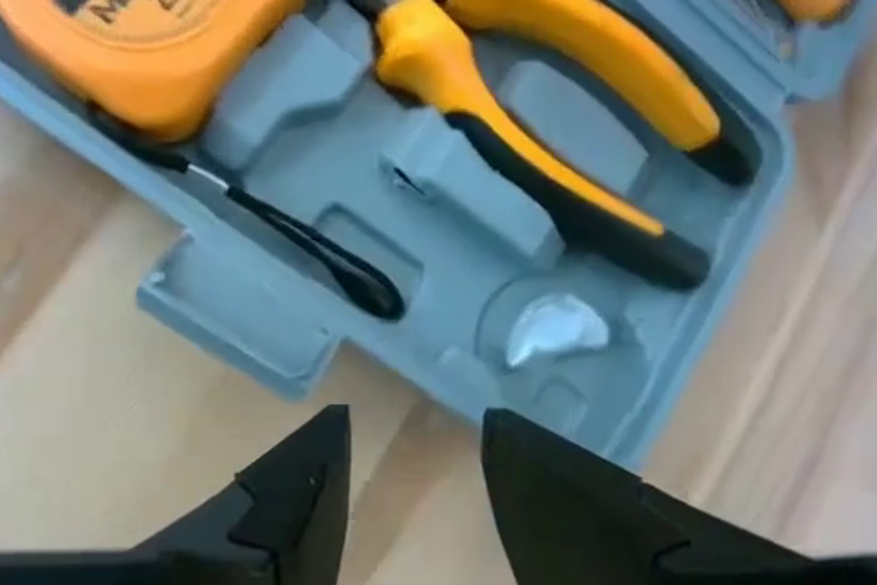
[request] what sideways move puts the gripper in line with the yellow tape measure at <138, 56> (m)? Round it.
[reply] Looks like 0.06 m to the left.
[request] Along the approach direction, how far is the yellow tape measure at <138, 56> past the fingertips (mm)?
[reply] 34 mm along the approach axis.
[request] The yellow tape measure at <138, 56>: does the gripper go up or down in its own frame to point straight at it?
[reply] Shift up.
